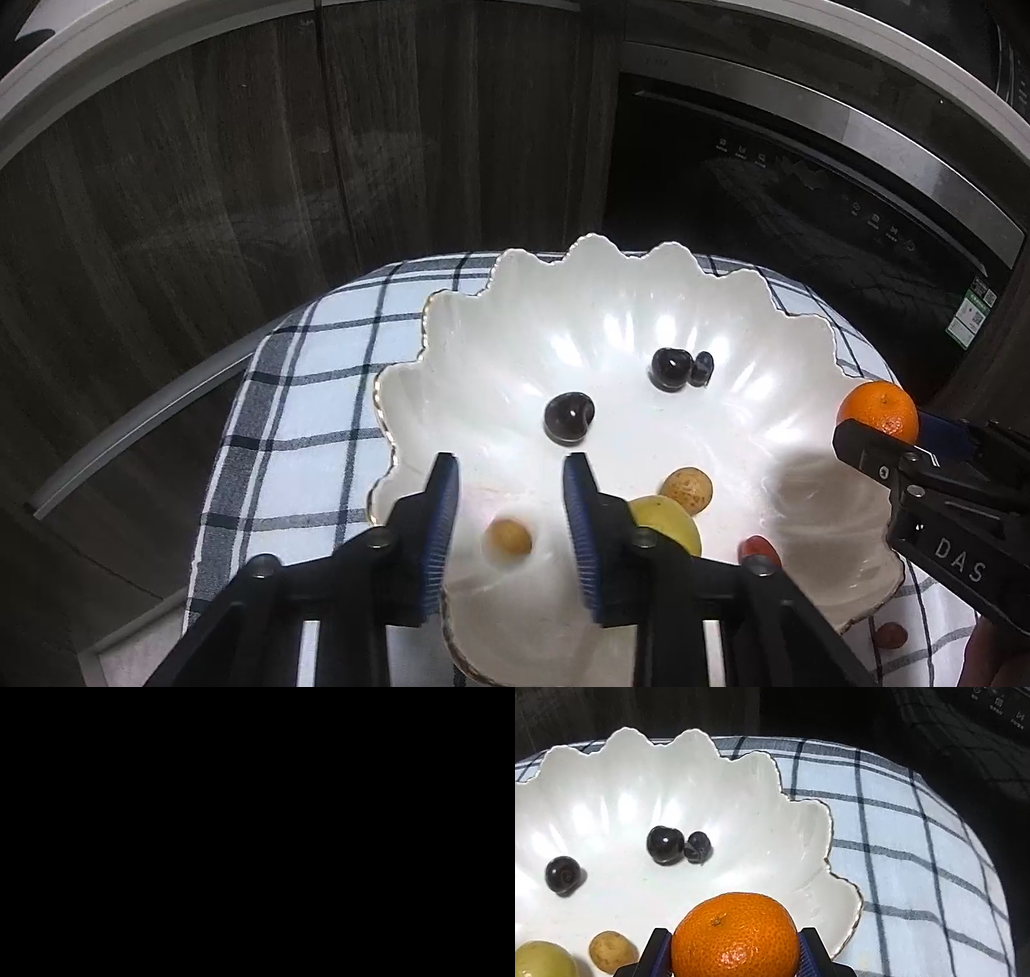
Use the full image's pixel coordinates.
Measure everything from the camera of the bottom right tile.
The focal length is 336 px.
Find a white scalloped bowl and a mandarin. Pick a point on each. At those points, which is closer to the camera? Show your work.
White scalloped bowl: pixel (631, 764), depth: about 26.4 cm
Mandarin: pixel (734, 952), depth: about 9.8 cm
Comparison: 9.8 < 26.4
Closer to the camera: mandarin
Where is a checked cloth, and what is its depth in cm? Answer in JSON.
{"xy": [919, 851], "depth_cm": 24.7}
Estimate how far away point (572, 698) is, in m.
0.423
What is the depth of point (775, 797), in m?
0.223
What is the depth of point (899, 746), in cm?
39.6
